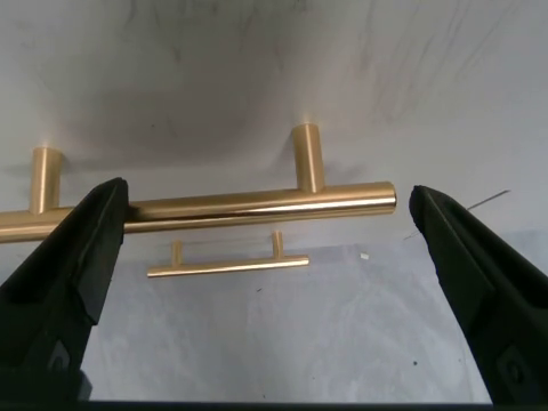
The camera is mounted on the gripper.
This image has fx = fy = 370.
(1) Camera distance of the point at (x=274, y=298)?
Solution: 512 millimetres
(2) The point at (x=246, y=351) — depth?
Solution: 497 millimetres
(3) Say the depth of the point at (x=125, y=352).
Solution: 492 millimetres
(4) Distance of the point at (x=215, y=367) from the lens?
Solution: 492 millimetres
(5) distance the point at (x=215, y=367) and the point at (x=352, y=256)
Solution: 237 millimetres
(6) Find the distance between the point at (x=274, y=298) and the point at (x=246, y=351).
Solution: 78 millimetres
